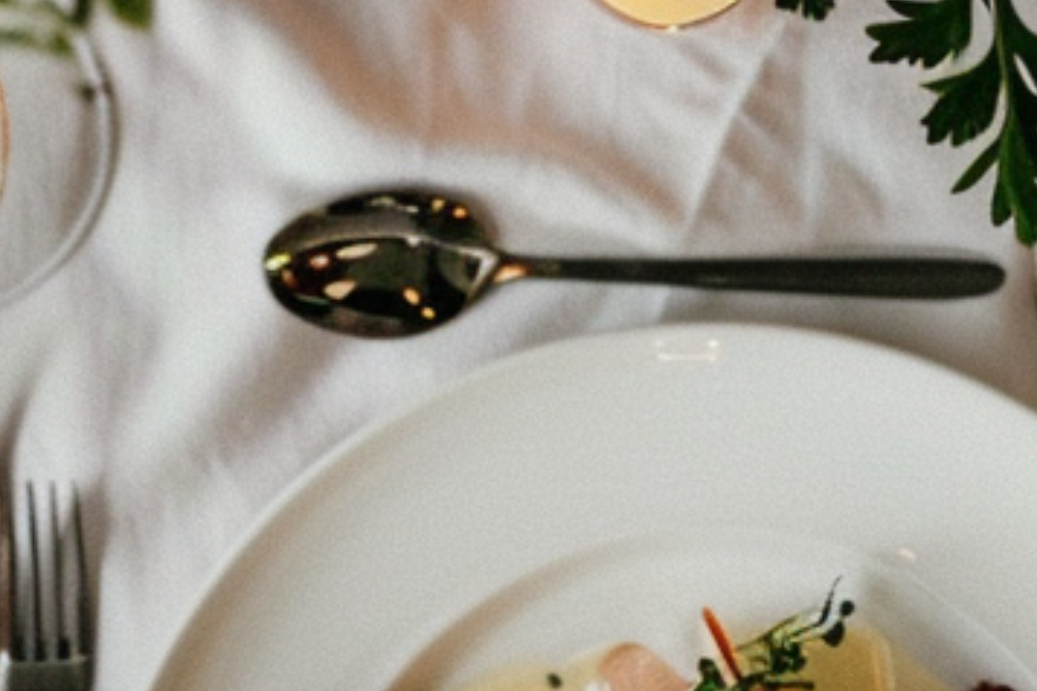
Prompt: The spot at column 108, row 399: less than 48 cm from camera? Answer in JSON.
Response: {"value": false}

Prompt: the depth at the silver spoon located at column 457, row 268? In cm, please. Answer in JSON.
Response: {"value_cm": 86.0}

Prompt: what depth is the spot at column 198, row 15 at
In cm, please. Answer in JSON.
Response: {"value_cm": 86.2}

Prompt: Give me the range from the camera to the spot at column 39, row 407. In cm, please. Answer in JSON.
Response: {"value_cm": 86.2}

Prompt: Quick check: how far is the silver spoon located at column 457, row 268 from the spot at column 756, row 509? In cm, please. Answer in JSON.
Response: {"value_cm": 8.3}

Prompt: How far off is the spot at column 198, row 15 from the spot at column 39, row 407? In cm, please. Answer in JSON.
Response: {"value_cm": 9.3}

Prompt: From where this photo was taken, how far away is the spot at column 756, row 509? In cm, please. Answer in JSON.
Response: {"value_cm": 84.3}

